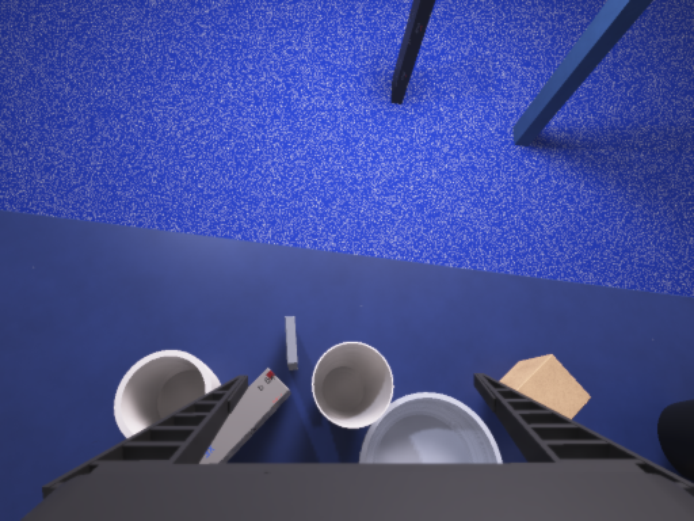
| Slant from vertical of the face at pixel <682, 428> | 6° |
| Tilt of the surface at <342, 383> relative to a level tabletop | 0° |
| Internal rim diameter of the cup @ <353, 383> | 7 cm |
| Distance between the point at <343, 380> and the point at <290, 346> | 8 cm |
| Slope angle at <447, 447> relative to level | 0° |
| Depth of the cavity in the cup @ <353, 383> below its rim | 8 cm |
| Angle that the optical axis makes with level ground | 67° |
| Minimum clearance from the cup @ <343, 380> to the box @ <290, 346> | 2 cm |
